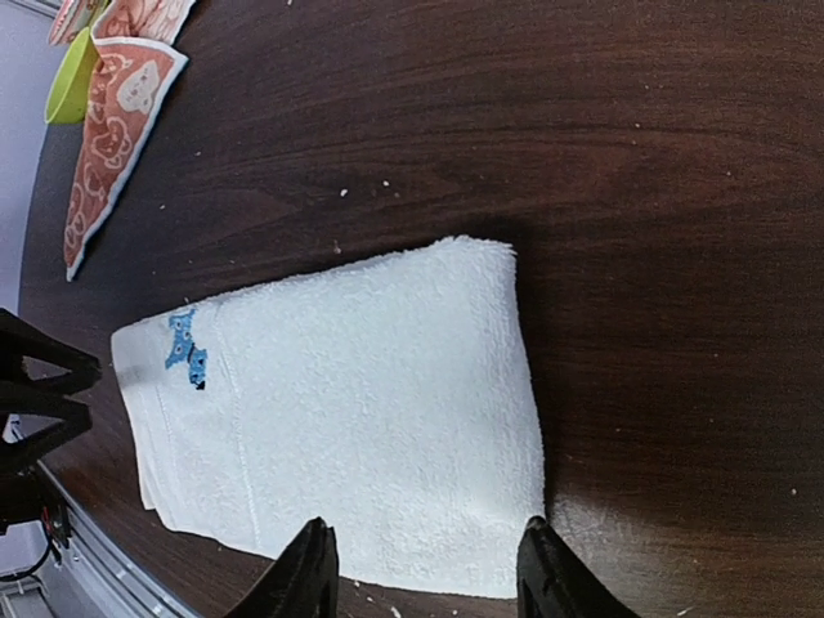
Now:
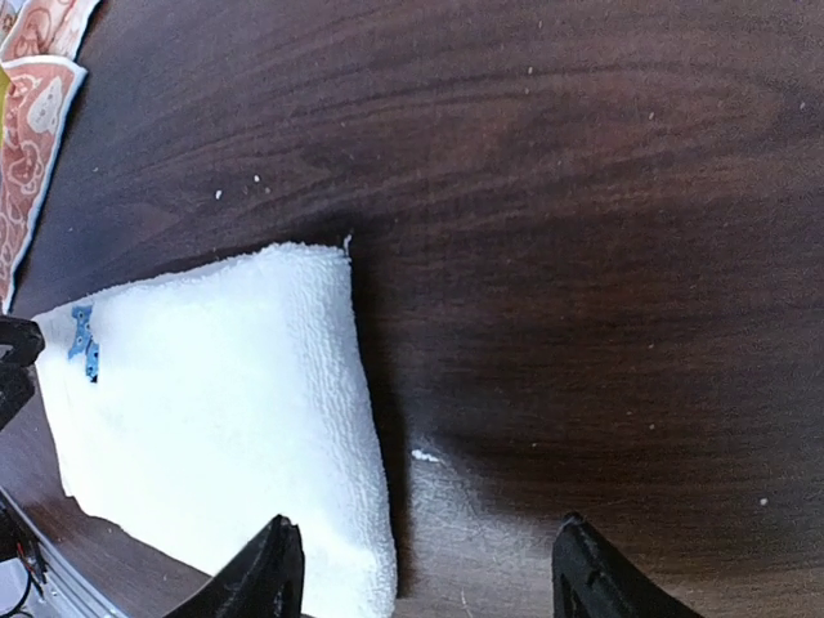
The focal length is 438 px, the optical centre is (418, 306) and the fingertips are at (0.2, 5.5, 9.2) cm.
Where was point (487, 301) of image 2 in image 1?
[591, 309]
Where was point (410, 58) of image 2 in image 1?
[537, 100]
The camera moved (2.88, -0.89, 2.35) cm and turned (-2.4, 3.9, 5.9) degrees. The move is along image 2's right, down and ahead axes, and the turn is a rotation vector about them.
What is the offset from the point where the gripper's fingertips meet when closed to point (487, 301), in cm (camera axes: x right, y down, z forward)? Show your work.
Match in image 1: (591, 309)
Lens distortion: too large to triangulate
Depth by eye ≈ 11.7 cm
Right of the camera = (x - centre x) × depth / focal length = (487 - 418) × 11.7 / 438 = 1.8 cm
Down from the camera = (y - centre y) × depth / focal length = (301 - 306) × 11.7 / 438 = -0.1 cm
From the fingertips = (right, down, depth) - fingertips = (1.8, -0.1, 11.7) - (0.2, 5.5, 9.2) = (1.6, -5.6, 2.5) cm
Between the fingers? no
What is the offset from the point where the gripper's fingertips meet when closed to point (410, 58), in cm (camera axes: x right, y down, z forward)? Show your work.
Match in image 1: (537, 100)
Lens distortion: too large to triangulate
Depth by eye ≈ 12.4 cm
Right of the camera ≈ -0.3 cm
Down from the camera ≈ -7.9 cm
From the fingertips = (right, down, depth) - fingertips = (-0.3, -7.9, 12.4) - (0.2, 5.5, 9.2) = (-0.5, -13.4, 3.2) cm
Between the fingers? no
